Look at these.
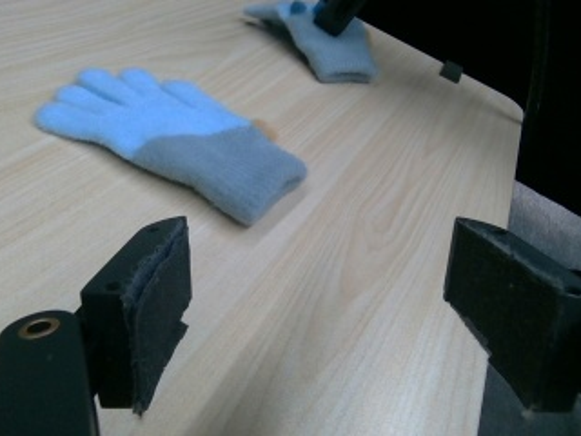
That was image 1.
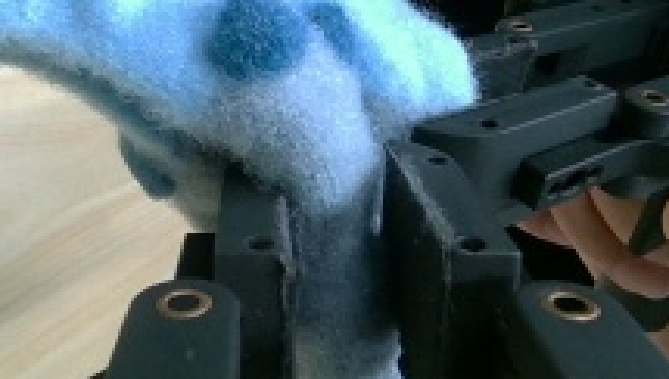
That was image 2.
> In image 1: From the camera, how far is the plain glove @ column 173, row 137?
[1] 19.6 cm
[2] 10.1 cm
1
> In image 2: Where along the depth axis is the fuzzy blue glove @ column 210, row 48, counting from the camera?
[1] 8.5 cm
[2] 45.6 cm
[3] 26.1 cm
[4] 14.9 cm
1
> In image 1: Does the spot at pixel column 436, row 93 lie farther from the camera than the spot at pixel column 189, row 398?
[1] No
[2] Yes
2
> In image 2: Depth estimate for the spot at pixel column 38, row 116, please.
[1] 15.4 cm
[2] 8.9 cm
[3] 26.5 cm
3
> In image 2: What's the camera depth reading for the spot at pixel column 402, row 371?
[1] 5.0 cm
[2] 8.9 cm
2
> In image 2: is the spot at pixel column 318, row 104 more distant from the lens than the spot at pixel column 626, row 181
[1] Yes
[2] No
2
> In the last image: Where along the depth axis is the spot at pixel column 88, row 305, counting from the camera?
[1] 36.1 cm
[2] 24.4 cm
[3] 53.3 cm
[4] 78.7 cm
2
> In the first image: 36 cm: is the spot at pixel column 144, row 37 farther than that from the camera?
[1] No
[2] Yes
1
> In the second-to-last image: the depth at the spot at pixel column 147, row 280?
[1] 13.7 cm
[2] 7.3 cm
2
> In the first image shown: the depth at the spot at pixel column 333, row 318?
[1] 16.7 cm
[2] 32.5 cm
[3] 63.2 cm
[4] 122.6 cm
1
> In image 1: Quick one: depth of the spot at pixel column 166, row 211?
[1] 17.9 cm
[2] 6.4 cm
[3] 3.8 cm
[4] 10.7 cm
1
